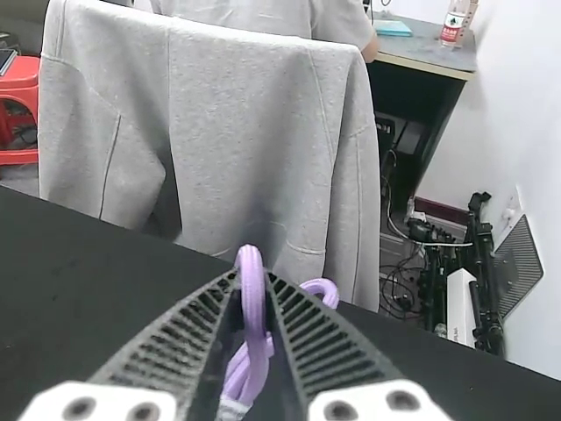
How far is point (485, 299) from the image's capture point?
120.2 centimetres

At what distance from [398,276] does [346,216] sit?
0.908 metres

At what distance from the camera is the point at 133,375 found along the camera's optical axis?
8.4 centimetres

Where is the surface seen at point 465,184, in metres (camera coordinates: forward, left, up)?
(1.684, -0.804, 0.094)

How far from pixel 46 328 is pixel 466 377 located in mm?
462

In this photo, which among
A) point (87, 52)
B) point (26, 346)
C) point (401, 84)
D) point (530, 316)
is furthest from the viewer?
point (401, 84)

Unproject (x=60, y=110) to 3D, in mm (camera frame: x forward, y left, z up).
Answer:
(619, 333, 150)

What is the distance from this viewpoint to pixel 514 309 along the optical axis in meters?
1.104

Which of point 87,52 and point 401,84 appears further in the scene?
point 401,84

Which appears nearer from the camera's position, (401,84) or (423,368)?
(423,368)

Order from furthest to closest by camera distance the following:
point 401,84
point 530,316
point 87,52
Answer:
point 401,84 > point 530,316 > point 87,52

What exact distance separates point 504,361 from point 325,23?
2.025 feet

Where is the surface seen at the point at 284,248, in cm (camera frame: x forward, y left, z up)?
(69.3, -1.6, -7.3)

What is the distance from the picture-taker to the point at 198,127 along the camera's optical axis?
23.30 inches

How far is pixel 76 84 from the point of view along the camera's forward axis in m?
0.595

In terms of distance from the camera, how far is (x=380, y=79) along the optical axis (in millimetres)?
1512

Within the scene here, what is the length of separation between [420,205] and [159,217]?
1310 millimetres

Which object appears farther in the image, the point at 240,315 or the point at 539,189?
the point at 539,189

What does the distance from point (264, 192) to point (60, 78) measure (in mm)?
349

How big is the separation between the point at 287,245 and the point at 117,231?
27.9 centimetres

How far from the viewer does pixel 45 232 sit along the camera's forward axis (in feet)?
1.724

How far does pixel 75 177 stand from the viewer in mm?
681

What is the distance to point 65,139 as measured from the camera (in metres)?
0.646
